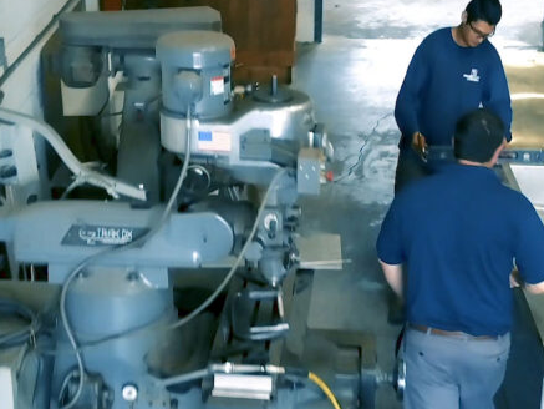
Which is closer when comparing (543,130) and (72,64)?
(72,64)

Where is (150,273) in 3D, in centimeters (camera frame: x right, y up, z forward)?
(-27, -16, 262)

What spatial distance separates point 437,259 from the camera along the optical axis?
2802 mm

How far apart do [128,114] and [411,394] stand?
3.63ft

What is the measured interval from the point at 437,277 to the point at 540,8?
7.70 metres

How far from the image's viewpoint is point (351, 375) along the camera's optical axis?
2673 millimetres

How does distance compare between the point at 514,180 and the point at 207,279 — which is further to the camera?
the point at 514,180

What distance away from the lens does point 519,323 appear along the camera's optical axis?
3390mm

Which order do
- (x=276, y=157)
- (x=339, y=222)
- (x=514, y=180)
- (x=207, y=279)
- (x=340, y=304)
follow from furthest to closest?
1. (x=339, y=222)
2. (x=340, y=304)
3. (x=514, y=180)
4. (x=207, y=279)
5. (x=276, y=157)

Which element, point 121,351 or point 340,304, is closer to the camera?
point 121,351

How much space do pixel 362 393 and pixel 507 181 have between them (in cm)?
145

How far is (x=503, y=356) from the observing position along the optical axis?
2.89 metres

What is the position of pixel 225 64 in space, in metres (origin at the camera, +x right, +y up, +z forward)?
(-0.10, 0.31, 2.61)

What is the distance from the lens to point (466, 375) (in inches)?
113

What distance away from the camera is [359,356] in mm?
2753

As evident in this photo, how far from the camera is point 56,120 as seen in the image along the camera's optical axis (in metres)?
4.99

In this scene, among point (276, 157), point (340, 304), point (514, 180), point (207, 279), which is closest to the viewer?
point (276, 157)

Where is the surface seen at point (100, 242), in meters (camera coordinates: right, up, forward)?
(-0.37, -0.08, 2.57)

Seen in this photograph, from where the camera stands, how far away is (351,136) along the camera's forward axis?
22.2 ft

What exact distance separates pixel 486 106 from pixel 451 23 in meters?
5.28

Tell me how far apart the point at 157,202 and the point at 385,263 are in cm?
60

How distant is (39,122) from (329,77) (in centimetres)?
530

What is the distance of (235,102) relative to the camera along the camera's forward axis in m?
2.67
